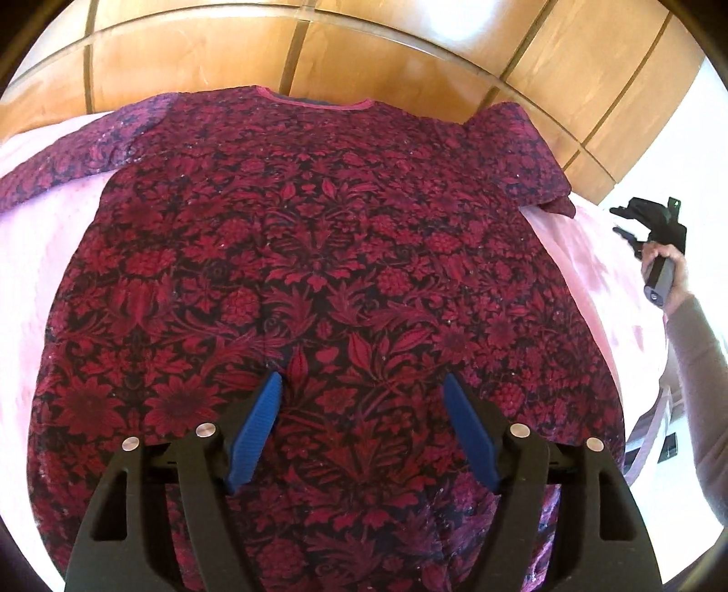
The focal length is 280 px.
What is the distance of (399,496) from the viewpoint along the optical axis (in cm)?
9.4

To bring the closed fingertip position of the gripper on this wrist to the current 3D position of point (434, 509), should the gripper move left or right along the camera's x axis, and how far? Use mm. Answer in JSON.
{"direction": "right", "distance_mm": 31}

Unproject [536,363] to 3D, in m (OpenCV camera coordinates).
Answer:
(0.114, 0.039, 0.155)

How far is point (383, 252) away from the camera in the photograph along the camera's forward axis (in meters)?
0.163

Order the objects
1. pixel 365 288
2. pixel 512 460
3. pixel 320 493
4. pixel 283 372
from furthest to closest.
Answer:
1. pixel 365 288
2. pixel 283 372
3. pixel 320 493
4. pixel 512 460

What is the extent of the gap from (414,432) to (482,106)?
0.658 metres

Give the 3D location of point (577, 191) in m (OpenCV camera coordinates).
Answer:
(0.789, -0.410, 0.745)

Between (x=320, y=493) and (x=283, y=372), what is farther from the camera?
(x=283, y=372)

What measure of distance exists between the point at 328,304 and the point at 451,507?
112 millimetres

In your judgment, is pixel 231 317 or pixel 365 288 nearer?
pixel 231 317

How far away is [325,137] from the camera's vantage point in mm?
225

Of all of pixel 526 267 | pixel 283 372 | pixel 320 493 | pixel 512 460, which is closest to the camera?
pixel 512 460

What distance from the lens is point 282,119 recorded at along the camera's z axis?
23.0 centimetres

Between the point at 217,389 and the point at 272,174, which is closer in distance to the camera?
the point at 217,389

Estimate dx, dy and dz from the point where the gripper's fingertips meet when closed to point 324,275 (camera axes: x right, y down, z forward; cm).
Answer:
(-1.9, -4.9, 1.3)

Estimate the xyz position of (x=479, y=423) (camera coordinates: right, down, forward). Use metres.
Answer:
(0.038, 0.039, 0.080)

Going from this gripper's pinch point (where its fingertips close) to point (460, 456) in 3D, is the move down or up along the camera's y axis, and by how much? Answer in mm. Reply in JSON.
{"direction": "down", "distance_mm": 35}

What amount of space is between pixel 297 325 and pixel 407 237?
9.4cm

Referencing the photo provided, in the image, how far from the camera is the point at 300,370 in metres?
0.115

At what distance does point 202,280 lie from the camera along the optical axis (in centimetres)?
12.2

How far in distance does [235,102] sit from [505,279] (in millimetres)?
330

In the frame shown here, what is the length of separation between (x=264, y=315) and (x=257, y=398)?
0.149ft

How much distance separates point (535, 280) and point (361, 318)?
157 mm

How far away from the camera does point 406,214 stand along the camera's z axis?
7.47 inches

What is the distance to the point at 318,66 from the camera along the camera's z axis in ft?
1.177

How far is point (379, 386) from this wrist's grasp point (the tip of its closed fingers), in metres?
0.014

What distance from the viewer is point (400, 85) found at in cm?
41.8
